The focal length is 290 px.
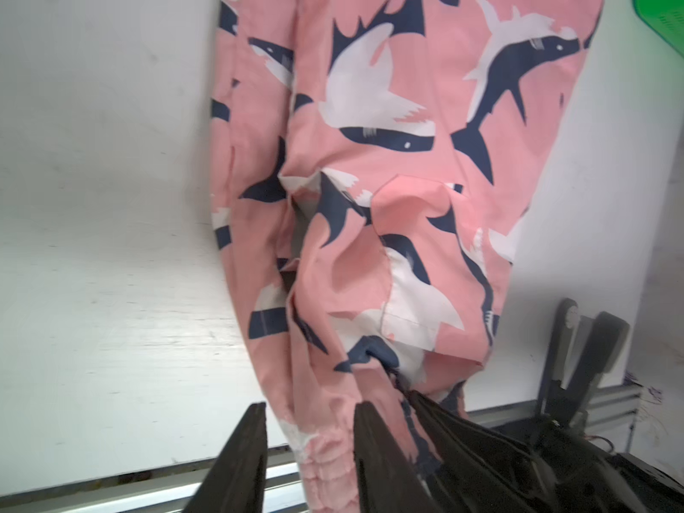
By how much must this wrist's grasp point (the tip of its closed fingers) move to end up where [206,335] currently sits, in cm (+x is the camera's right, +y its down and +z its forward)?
(-8.3, 0.1, 9.3)

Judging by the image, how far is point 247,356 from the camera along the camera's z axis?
205mm

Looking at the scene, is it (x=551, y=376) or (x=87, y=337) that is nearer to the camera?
(x=87, y=337)

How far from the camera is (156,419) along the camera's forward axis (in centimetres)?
18.0

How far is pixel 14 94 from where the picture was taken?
0.412 ft

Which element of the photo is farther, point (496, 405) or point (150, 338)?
point (496, 405)

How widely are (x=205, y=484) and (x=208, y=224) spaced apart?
0.147 m

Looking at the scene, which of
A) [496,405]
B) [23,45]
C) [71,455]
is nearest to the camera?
[23,45]

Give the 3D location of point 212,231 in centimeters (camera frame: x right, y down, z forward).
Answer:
(-8.5, -1.5, 18.0)

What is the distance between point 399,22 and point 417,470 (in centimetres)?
28.0

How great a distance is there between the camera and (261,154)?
0.600 ft

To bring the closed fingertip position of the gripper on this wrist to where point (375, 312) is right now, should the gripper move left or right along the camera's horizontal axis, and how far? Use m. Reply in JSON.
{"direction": "right", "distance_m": 0.033}

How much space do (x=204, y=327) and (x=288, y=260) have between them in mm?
71

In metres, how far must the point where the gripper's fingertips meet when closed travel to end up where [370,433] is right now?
0.024

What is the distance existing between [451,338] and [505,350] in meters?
0.154

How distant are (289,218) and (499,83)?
0.763 feet

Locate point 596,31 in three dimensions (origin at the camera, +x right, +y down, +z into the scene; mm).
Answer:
(284, -237, 349)

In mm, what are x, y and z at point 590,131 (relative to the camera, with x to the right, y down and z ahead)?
(306, -146, 387)

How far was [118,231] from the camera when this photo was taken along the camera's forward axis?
0.155 m

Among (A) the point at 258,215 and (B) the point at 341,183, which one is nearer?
(A) the point at 258,215

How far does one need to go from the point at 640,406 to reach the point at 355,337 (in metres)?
0.718

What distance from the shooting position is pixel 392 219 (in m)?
0.227

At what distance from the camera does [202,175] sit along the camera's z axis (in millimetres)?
173

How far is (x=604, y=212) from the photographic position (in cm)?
43.5

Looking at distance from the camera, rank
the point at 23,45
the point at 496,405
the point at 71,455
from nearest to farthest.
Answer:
1. the point at 23,45
2. the point at 71,455
3. the point at 496,405

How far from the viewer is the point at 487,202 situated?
0.292 metres

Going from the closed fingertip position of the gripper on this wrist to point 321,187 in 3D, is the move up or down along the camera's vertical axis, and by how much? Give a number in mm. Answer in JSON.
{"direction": "up", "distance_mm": 91}
